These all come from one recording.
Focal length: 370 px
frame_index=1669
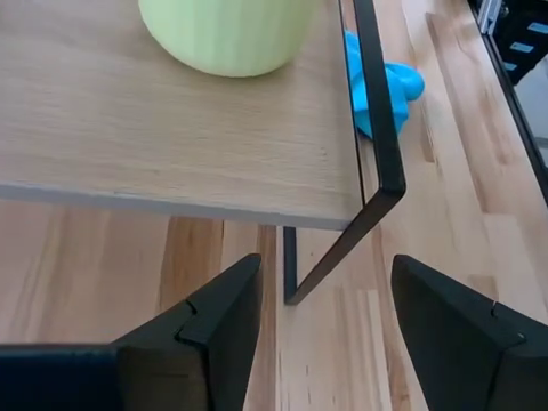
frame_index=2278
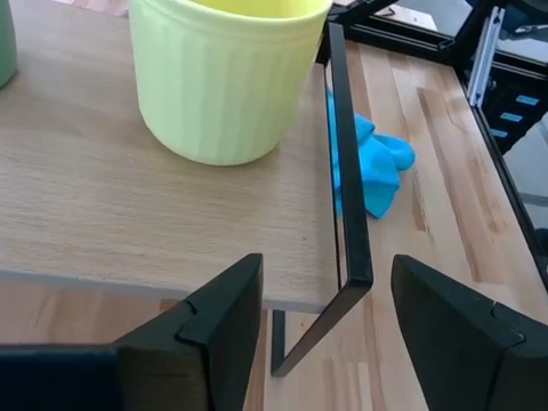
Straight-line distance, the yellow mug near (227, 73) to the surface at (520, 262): 0.42 m.
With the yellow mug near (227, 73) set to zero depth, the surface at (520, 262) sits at 0.26 m.
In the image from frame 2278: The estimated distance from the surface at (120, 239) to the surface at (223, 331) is 0.12 m.
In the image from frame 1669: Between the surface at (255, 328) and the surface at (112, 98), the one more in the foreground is the surface at (255, 328).
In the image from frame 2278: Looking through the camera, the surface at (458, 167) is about 0.48 m away.
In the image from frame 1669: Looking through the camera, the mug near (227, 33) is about 0.16 m away.
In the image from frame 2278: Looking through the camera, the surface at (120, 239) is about 0.17 m away.
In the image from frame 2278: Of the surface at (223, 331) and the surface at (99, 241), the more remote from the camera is the surface at (99, 241).
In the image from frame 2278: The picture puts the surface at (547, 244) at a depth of 0.44 m.
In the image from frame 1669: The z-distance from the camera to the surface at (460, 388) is 0.07 m.
